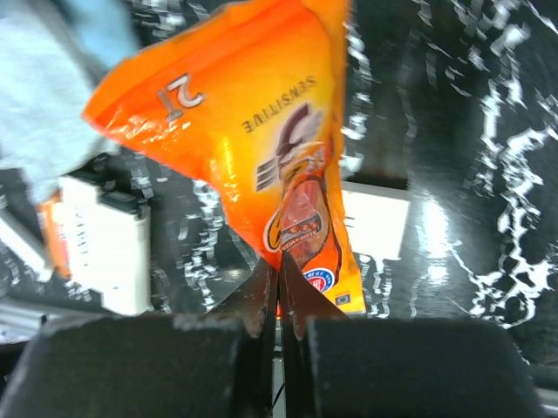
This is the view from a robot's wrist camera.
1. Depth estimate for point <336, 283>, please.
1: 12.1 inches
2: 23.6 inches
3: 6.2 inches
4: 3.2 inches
3: 6.2 inches
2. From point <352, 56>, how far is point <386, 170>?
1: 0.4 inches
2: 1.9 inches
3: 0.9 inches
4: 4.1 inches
4: 4.1 inches
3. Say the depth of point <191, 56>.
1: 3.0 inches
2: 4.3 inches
1: 3.0 inches
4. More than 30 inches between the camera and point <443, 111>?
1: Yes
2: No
2: No
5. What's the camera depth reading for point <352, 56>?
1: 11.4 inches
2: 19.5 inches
1: 11.4 inches
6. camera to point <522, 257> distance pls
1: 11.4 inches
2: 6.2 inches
1: 11.4 inches
